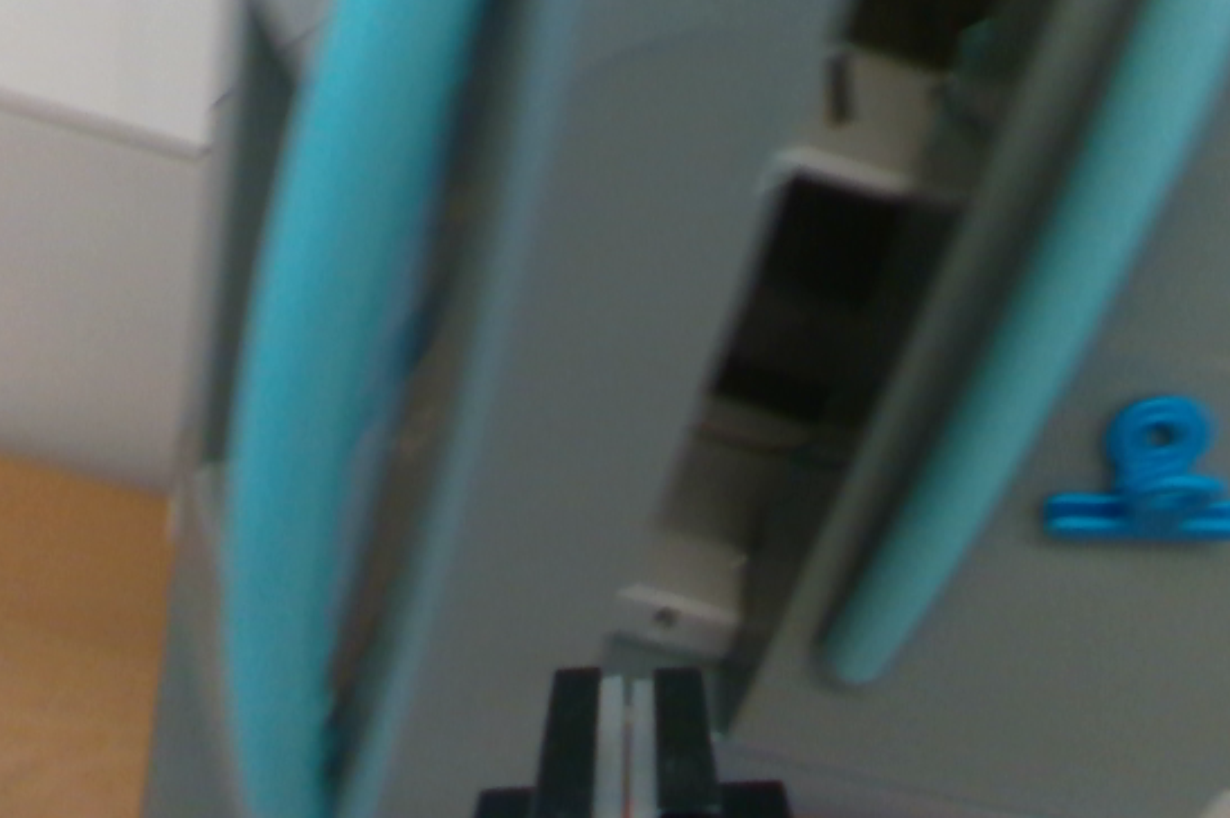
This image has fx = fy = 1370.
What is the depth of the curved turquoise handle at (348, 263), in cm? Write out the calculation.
Real size ≈ 2.4 cm
Edge pixels: (264, 244), (415, 279)
Size in the image = √((415 - 264)² + (279 - 244)²) = 155 px
Distance from the camera = focal length × real size / size in the image = 1370 × 2.4 / 155 = 21.2 cm
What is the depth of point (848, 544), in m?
0.389
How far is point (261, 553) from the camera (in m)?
0.246
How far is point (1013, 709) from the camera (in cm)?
42.2
